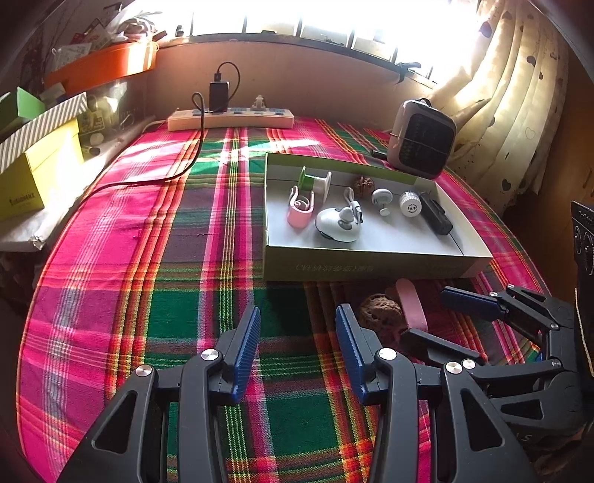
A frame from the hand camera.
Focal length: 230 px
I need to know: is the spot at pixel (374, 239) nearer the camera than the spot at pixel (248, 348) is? Nope
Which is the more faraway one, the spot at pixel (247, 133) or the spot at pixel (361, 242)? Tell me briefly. I think the spot at pixel (247, 133).
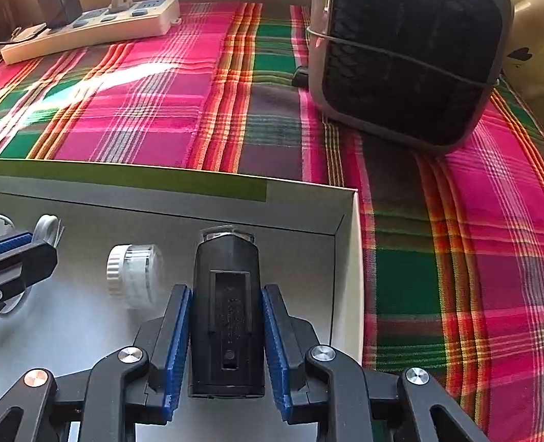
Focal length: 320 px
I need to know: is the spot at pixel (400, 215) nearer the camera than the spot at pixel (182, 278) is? Nope
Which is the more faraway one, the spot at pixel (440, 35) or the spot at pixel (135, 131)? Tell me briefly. I think the spot at pixel (135, 131).
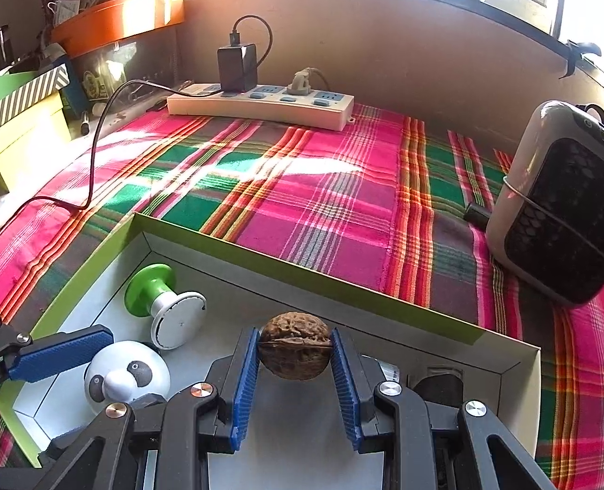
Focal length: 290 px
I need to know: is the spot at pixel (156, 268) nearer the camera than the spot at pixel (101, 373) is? Nope
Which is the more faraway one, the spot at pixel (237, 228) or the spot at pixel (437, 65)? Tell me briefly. I think the spot at pixel (437, 65).
